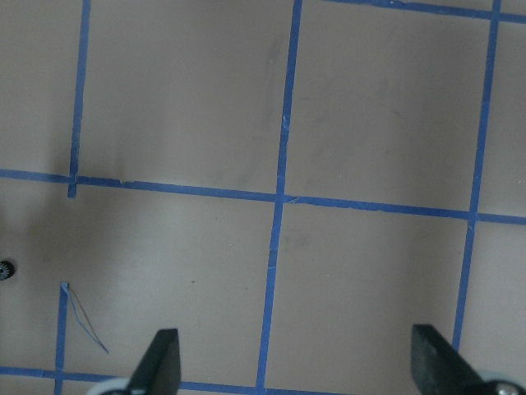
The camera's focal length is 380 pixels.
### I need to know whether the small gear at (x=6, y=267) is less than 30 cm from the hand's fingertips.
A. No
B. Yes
A. No

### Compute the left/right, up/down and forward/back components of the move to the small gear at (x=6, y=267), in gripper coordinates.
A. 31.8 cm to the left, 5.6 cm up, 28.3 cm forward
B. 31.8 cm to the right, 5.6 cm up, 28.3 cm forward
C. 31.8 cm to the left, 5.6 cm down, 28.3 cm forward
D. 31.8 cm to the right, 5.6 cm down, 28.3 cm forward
C. 31.8 cm to the left, 5.6 cm down, 28.3 cm forward

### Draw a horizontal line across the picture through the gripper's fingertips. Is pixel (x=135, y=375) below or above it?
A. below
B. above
A. below

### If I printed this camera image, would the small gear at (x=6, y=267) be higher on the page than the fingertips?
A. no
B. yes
B. yes

